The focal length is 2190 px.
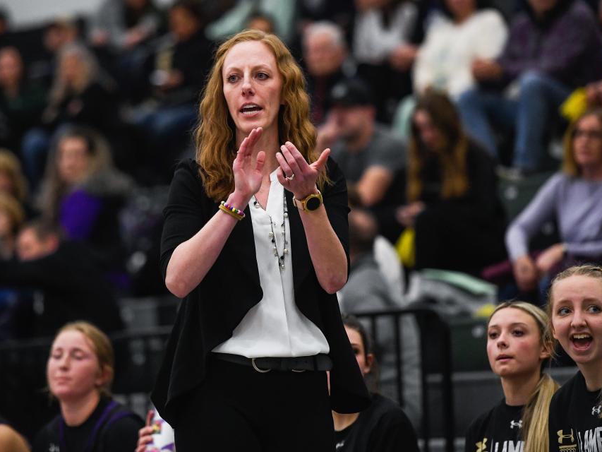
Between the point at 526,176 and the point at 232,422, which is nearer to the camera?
the point at 232,422

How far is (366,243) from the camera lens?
43.3 feet

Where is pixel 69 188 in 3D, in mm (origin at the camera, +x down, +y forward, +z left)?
(-316, 18324, 1939)

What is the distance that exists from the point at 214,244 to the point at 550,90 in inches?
415

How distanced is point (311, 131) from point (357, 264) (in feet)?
21.1

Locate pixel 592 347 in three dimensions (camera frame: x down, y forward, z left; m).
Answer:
(0.40, 7.22, -0.96)

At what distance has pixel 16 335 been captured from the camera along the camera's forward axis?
15.2 m

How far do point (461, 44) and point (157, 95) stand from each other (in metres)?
6.58

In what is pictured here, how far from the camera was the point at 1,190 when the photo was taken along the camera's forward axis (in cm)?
1931

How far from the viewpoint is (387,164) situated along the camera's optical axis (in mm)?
16903

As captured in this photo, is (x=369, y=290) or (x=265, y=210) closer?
(x=265, y=210)

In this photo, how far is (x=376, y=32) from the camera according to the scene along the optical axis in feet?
67.1

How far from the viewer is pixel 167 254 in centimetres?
614

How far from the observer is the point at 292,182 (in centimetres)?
588

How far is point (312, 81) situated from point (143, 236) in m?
2.04

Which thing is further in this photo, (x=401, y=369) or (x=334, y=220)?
(x=401, y=369)

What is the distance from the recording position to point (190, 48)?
73.2ft

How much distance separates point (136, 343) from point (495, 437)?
22.9ft

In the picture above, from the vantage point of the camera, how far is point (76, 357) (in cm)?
1020

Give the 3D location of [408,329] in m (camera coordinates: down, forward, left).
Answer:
(0.57, 12.05, -0.60)

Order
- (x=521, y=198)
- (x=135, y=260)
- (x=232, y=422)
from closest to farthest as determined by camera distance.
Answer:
(x=232, y=422) → (x=521, y=198) → (x=135, y=260)

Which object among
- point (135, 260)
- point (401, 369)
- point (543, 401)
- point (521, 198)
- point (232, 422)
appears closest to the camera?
point (232, 422)

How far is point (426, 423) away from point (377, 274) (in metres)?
2.38
